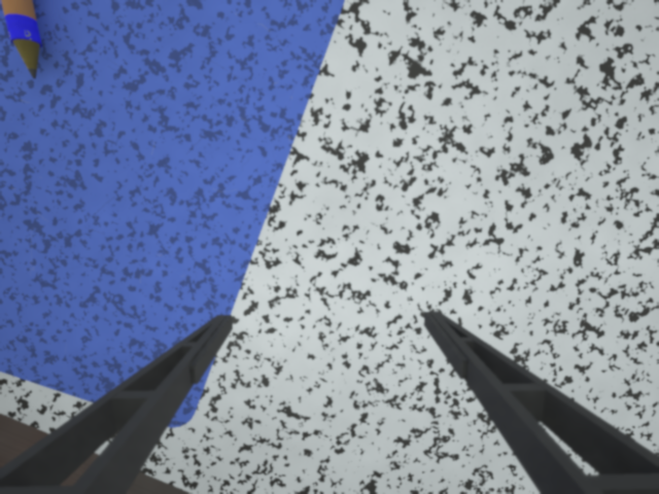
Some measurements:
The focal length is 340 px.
Could you check which is nearer to the camera, pixel (167, 169) or pixel (337, 489)?
Answer: That would be pixel (167, 169).
Next: pixel (15, 41) or pixel (214, 486), which is closer to the camera?
Answer: Pixel (15, 41) is closer to the camera.
What depth does the camera see pixel (603, 317) at, in millimeters?
Answer: Somewhere near 209 millimetres.
